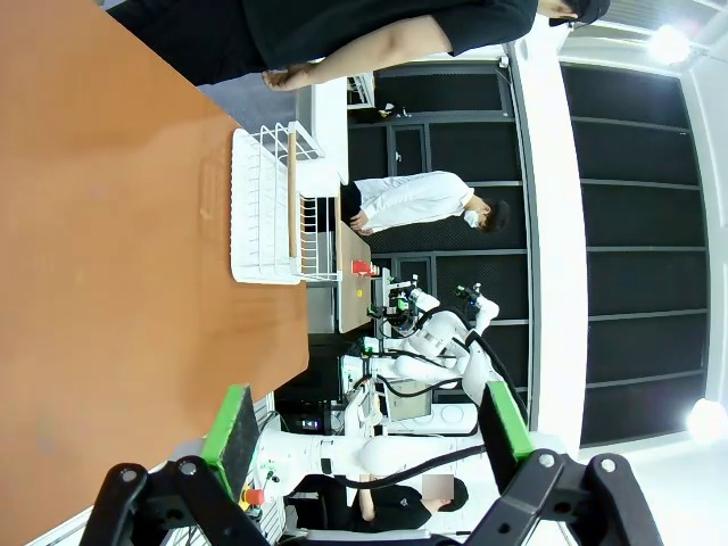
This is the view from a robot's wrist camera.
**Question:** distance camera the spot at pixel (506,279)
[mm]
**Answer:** 4846 mm

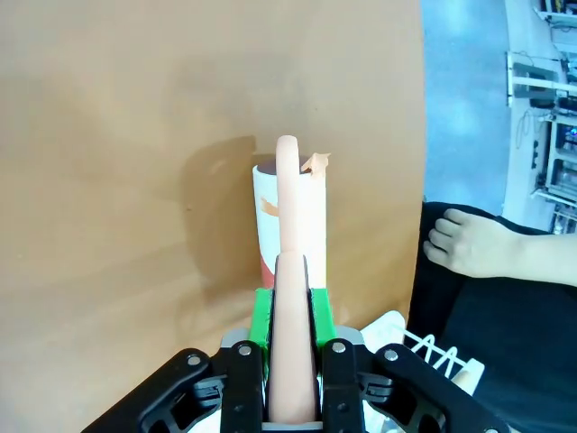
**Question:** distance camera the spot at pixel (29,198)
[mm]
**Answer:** 137 mm

